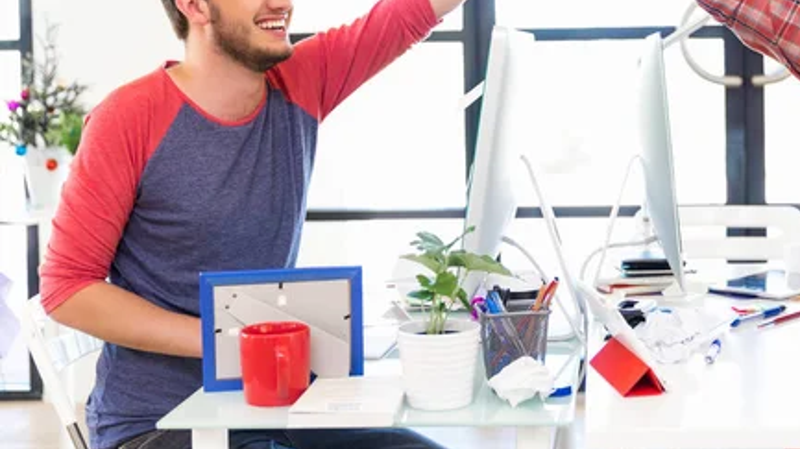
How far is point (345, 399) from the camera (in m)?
1.34
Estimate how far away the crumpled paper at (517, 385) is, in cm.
134.2
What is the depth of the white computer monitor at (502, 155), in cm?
157.7
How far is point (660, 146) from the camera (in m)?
1.71
